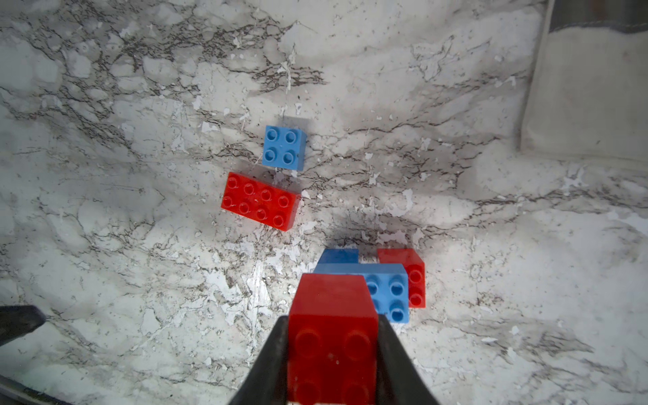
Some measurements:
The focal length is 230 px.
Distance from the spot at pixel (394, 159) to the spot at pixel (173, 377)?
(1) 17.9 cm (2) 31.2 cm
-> (2) 31.2 cm
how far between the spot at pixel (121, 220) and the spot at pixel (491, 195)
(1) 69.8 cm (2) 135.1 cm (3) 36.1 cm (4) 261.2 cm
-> (3) 36.1 cm
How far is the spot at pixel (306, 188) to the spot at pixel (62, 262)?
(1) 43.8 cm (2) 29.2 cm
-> (2) 29.2 cm
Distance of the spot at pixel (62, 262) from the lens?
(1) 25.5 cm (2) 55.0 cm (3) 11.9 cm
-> (1) 25.5 cm
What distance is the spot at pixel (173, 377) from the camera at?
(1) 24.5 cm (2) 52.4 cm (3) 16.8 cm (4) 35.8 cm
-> (1) 24.5 cm
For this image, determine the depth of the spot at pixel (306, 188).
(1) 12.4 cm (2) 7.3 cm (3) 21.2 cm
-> (3) 21.2 cm
